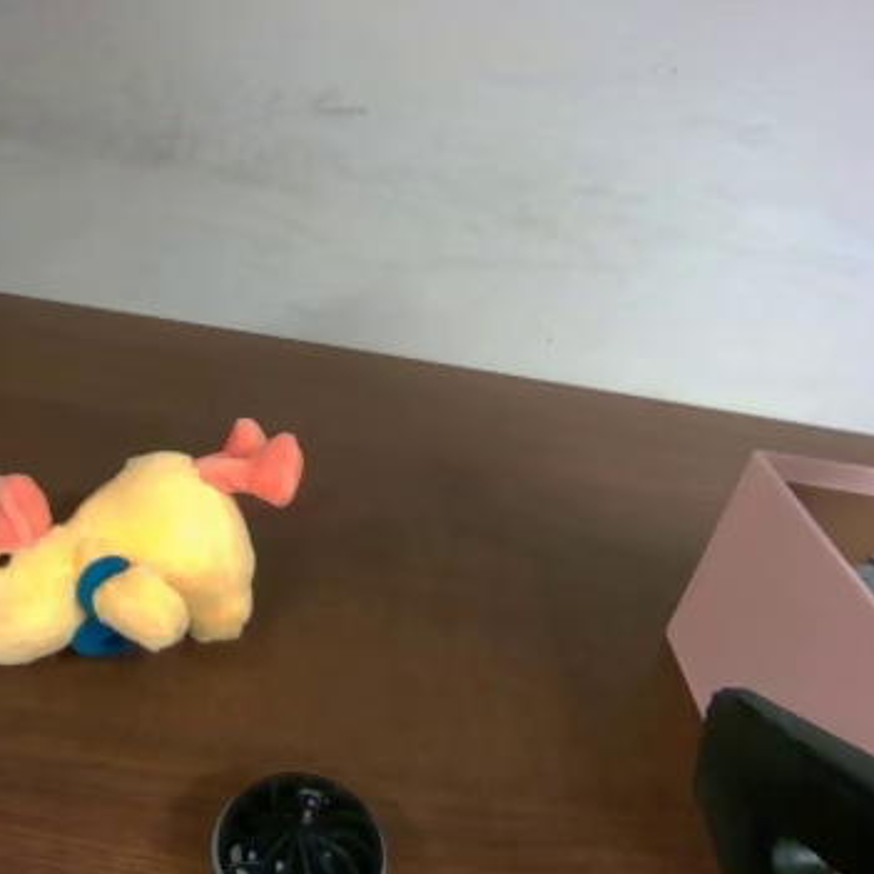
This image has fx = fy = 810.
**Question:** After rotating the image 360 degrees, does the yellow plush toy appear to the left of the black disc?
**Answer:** yes

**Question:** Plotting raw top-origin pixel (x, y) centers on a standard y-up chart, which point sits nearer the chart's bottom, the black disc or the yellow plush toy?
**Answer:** the yellow plush toy

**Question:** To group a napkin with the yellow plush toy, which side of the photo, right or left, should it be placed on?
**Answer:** left

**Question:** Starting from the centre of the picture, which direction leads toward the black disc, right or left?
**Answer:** left

